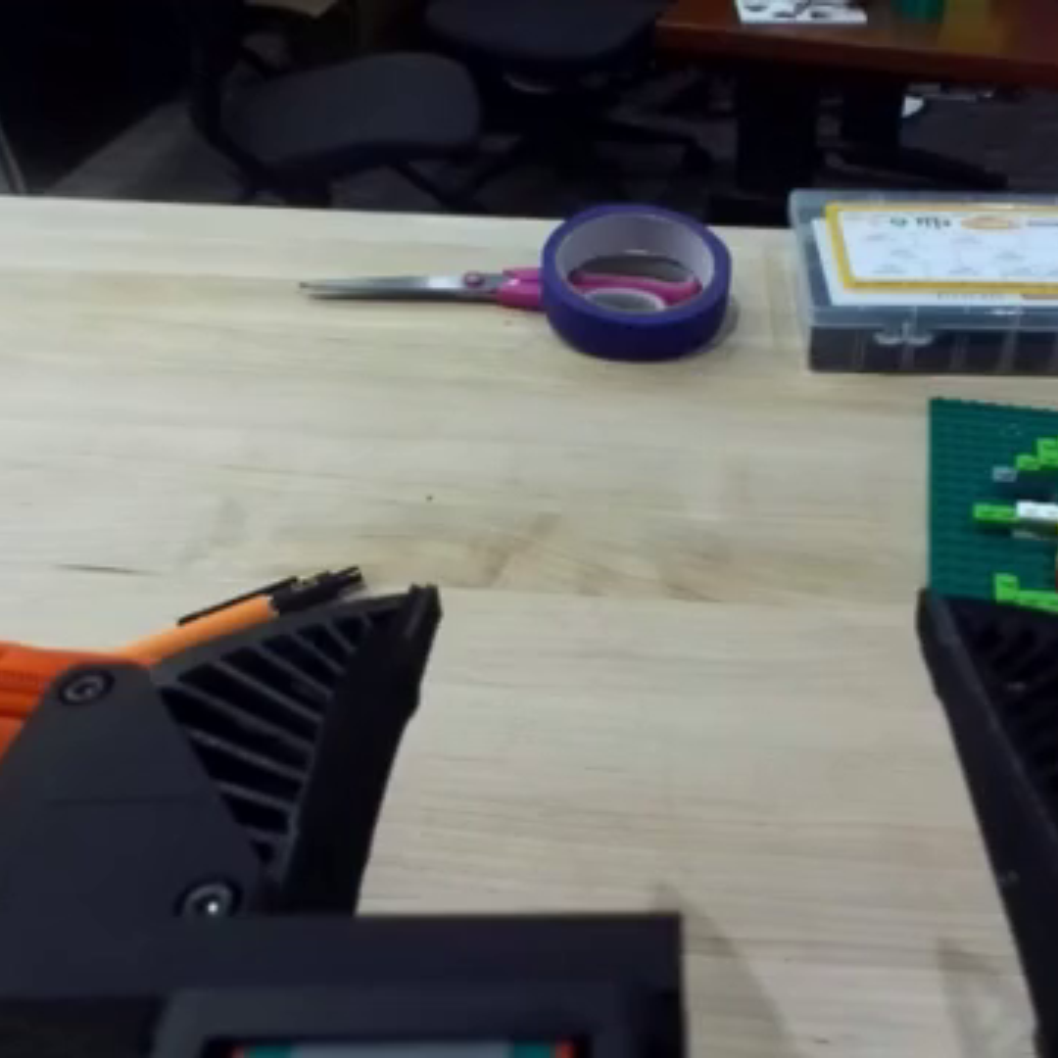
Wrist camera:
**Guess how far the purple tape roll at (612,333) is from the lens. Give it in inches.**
20.3 inches

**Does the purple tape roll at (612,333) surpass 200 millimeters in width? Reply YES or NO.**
NO

